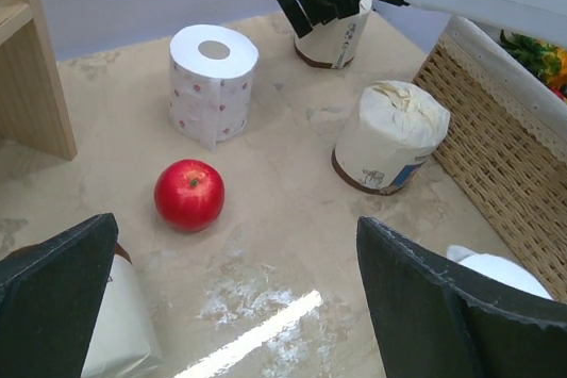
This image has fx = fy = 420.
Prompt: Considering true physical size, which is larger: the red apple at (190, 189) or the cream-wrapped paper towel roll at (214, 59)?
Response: The cream-wrapped paper towel roll.

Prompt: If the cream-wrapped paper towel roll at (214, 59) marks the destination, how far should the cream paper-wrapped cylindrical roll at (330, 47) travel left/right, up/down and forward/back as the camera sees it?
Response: Left: 6.8 inches, down: 2.1 inches, back: 5.7 inches.

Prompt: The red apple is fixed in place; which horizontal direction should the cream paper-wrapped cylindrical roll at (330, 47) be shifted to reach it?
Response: Left.

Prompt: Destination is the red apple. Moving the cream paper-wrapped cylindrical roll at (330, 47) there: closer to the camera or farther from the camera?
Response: Closer.

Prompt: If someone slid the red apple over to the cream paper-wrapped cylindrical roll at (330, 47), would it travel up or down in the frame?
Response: Up.

